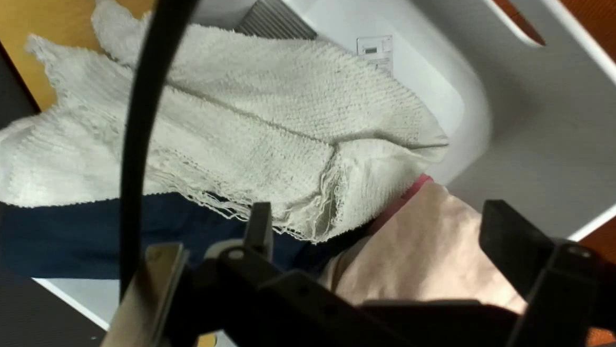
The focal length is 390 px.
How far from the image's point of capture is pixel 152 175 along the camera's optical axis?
0.31 meters

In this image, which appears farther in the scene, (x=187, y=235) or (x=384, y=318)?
(x=187, y=235)

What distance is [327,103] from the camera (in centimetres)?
31.9

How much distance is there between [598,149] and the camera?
288mm

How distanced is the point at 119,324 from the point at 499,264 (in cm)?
12.9

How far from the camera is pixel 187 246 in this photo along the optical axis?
0.37 metres

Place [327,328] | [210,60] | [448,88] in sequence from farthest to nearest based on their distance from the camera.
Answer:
[448,88], [210,60], [327,328]

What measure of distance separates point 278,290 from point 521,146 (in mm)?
344

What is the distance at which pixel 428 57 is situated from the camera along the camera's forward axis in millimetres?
374

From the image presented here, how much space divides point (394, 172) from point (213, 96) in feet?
0.55

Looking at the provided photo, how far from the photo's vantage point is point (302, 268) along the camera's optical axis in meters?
0.36

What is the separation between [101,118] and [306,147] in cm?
16.6

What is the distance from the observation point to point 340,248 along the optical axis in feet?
1.15

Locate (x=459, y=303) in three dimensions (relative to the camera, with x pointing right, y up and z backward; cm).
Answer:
(3.8, -3.3, -9.6)

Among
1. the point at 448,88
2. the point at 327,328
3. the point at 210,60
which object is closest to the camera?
the point at 327,328

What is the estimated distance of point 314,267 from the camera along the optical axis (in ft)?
1.17

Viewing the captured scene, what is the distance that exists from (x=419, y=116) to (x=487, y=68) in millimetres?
82

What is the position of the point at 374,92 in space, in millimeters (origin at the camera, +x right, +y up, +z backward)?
(56, 68, -325)

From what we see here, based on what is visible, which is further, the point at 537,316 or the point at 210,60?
the point at 210,60

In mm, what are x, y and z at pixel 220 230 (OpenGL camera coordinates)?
(-84, -55, -371)

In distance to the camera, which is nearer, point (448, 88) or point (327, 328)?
point (327, 328)

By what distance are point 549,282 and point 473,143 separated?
0.33 metres

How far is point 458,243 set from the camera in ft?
0.92
